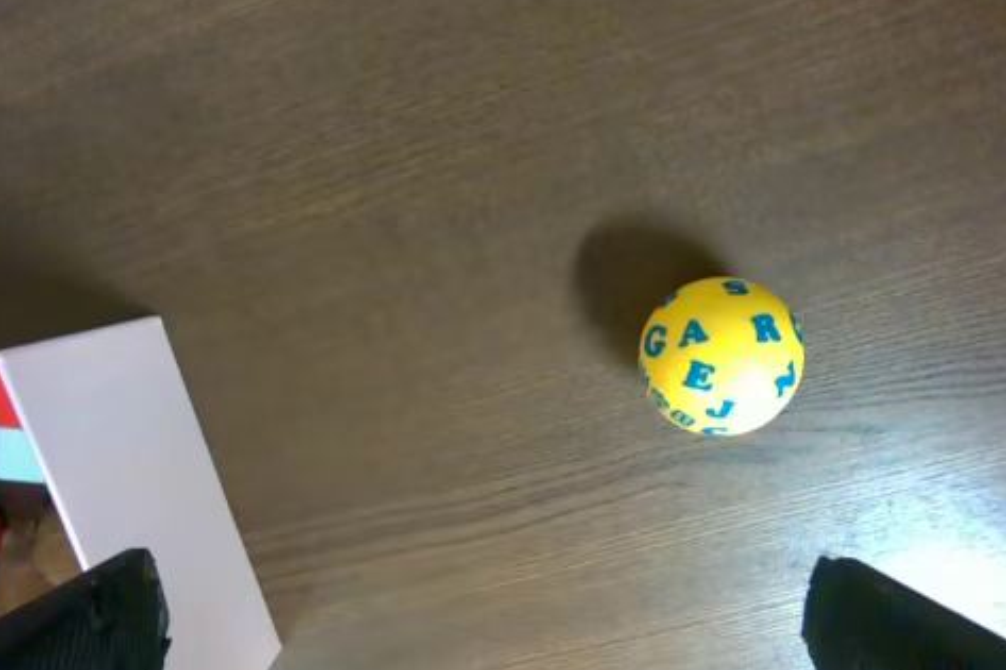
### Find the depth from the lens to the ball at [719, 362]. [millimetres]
Around 261 mm

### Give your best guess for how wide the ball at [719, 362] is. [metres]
Around 0.062 m

